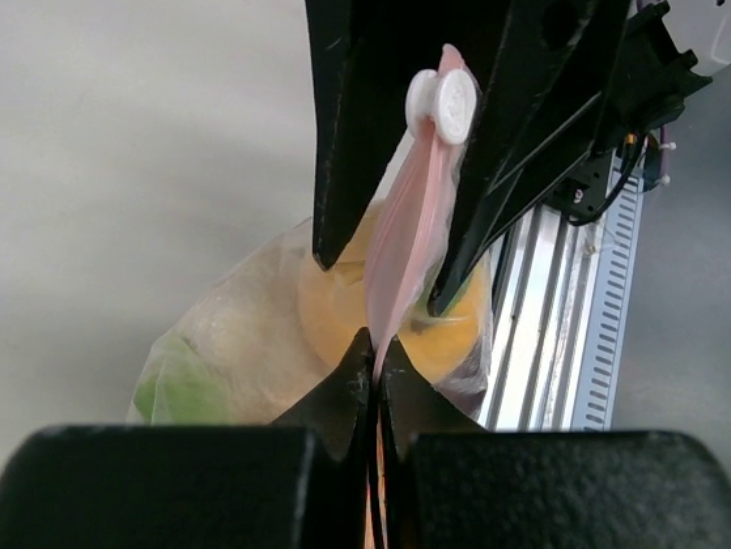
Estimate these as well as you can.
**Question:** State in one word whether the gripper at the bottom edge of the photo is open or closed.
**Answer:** Closed

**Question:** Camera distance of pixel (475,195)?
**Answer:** approx. 134 mm

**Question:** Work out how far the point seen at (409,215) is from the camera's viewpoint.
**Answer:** approx. 124 mm

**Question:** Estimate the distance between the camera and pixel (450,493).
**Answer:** approx. 32 mm

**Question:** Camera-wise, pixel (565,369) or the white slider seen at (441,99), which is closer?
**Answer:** the white slider seen at (441,99)

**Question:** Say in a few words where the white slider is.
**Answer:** On the pink strip

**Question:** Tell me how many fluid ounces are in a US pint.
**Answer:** 16 fluid ounces

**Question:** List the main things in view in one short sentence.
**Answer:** There is a translucent bag with yellow and green things inside, a pink strip with a white slider, black gripper fingers, and a metal rail.

